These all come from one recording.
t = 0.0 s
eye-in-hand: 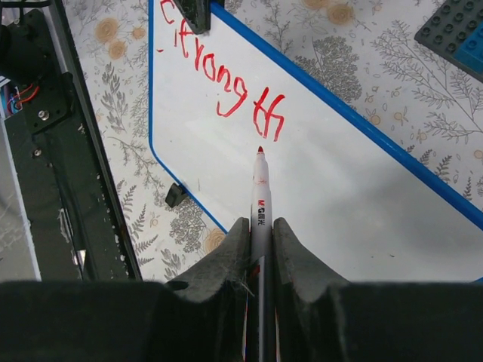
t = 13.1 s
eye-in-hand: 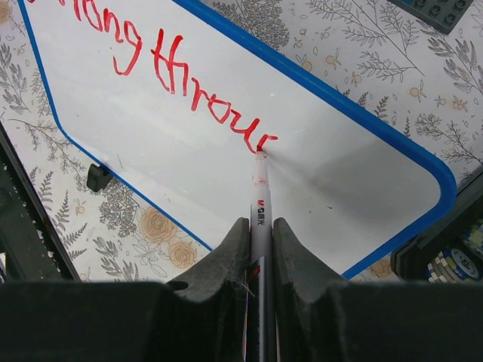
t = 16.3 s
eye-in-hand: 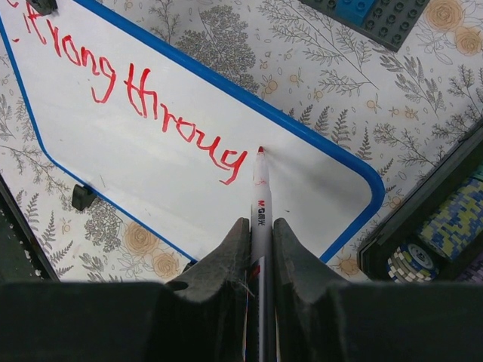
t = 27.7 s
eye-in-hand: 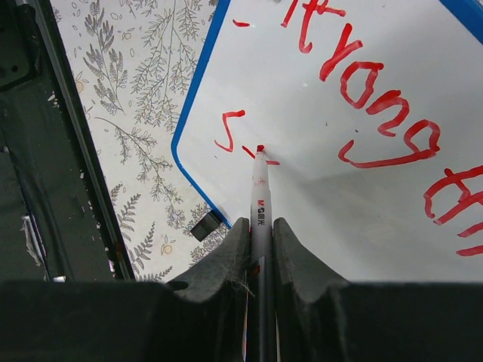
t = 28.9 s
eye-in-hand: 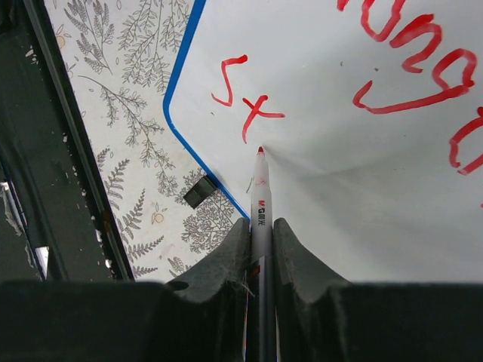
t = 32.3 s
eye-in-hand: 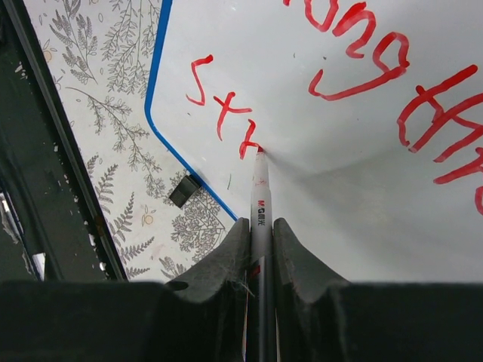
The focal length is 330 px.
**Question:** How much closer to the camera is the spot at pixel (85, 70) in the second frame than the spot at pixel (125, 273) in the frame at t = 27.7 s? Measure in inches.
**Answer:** 2.2

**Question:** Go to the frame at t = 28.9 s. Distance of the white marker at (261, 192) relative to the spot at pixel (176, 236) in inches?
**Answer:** 5.7

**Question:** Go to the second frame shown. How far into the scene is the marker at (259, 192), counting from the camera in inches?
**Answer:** 6.2

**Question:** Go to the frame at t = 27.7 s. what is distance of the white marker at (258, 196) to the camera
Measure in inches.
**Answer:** 6.1

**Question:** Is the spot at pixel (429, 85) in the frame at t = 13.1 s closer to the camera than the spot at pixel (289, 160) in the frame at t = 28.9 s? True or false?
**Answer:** false

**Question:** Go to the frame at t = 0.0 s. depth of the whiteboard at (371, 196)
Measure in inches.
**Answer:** 7.5

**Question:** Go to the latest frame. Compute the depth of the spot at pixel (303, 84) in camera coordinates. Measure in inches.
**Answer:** 5.7

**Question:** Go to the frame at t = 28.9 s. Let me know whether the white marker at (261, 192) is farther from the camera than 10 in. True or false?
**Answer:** false

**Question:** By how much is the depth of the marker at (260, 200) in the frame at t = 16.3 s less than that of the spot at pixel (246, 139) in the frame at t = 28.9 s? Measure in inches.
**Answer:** 1.8

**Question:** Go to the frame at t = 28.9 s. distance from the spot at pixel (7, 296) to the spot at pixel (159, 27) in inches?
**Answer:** 11.2

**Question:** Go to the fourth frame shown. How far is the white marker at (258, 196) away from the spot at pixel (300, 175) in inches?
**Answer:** 1.3

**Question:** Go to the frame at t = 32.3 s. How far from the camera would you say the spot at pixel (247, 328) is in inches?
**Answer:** 4.0

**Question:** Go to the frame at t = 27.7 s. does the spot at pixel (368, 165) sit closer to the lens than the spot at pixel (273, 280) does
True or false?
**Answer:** false

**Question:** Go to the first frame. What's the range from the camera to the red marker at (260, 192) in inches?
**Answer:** 6.2

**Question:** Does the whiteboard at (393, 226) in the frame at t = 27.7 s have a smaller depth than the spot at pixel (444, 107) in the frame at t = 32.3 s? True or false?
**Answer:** false

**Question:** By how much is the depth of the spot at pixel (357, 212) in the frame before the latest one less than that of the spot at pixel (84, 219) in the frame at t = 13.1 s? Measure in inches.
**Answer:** 7.8

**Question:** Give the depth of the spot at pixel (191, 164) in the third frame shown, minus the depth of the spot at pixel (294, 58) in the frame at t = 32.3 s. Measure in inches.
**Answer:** 3.7

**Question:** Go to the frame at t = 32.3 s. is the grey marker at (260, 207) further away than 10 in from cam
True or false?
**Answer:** false

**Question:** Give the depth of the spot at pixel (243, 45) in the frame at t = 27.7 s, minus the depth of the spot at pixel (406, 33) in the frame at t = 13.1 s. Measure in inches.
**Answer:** -6.0

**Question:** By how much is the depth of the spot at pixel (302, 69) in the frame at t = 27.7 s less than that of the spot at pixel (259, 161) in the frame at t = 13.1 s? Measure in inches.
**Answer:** 1.4

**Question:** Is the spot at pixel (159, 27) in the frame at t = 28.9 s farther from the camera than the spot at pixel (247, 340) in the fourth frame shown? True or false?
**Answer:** true

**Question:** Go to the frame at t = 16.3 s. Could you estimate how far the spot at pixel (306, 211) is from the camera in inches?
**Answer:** 7.9

